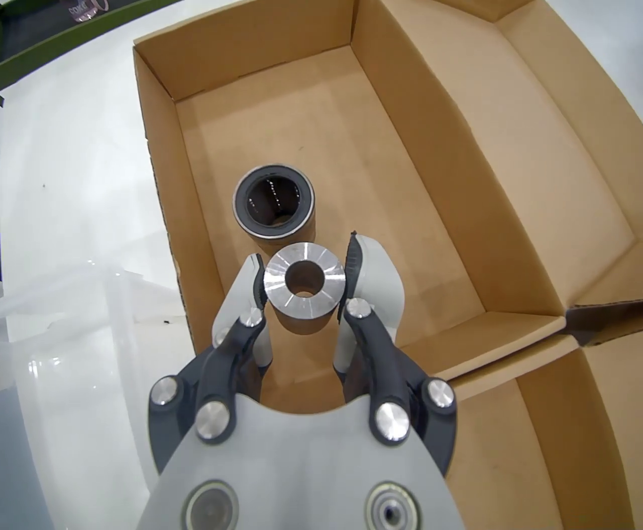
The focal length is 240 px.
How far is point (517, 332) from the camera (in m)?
0.131
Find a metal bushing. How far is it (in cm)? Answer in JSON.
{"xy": [273, 199], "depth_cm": 17.5}
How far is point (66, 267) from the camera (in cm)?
21.9
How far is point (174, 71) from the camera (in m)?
0.217
